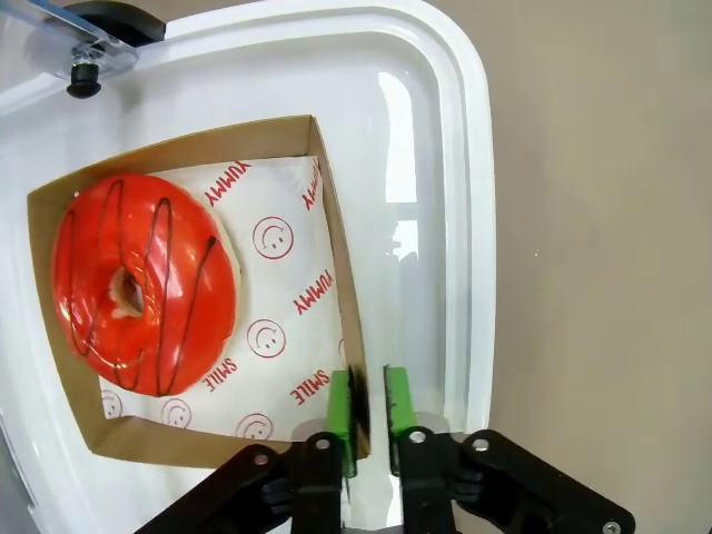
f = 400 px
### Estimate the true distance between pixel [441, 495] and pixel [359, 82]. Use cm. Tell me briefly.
About 14.7 centimeters apart.

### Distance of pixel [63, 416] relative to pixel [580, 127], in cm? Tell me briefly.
Somewhere around 32.1 centimeters.

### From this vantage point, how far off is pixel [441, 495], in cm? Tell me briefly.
Around 7.9 centimeters.

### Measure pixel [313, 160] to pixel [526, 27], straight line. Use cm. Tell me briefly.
approx 11.8 centimeters

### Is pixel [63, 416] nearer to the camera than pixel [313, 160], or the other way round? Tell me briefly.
pixel [313, 160]

